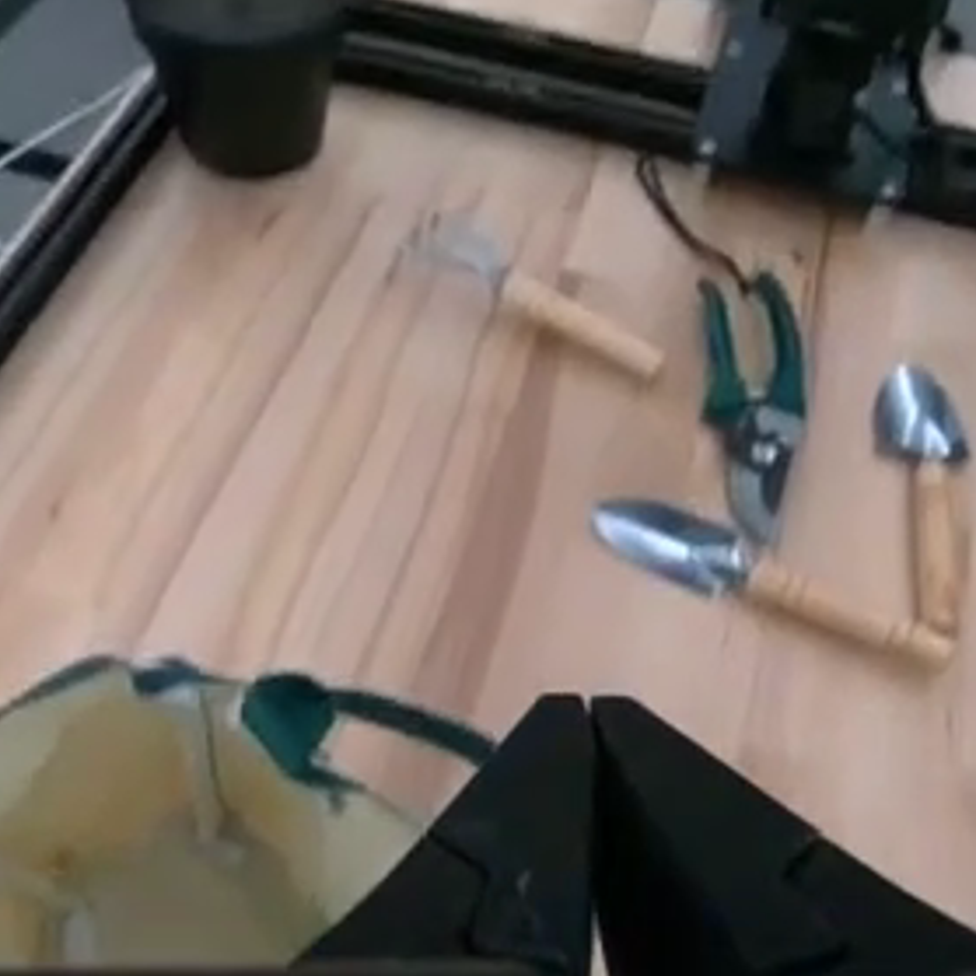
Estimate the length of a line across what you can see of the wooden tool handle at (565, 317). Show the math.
Physical span ≈ 9.3 cm
Endpoints: (505, 285), (659, 367)
Span in the image = √((659 − 505)² + (367 − 285)²) = 174 px
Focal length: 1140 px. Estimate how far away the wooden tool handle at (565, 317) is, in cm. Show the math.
Depth = focal length × physical span ÷ span in the image = 1140 × 9.3 ÷ 174 = 60.9 cm
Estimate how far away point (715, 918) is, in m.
0.07
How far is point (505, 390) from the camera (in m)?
0.58
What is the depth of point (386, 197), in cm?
65.6
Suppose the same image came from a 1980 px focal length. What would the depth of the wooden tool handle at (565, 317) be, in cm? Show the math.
Depth = focal length × physical span ÷ span in the image = 1980 × 9.3 ÷ 174 = 105.8 cm
